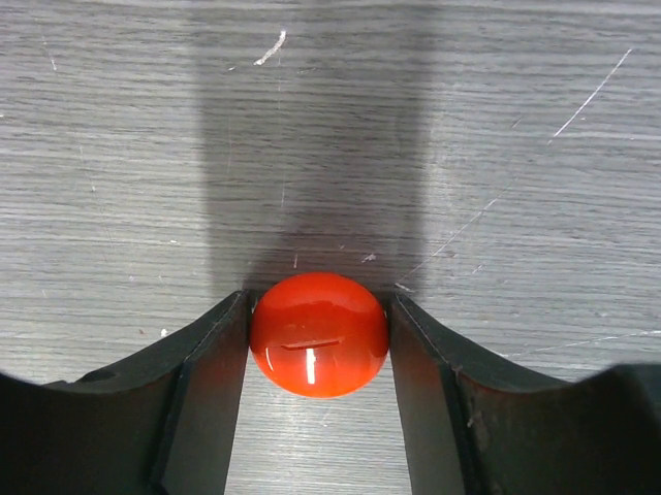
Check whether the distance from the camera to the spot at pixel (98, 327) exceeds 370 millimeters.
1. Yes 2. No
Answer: 2
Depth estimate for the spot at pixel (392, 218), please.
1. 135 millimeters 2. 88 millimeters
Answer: 1
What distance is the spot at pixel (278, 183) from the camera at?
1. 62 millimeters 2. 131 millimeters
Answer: 2
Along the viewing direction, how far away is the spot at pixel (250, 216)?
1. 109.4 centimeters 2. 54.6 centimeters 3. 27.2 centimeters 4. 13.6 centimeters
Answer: 4
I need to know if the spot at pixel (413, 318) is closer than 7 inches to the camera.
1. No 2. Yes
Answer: 2
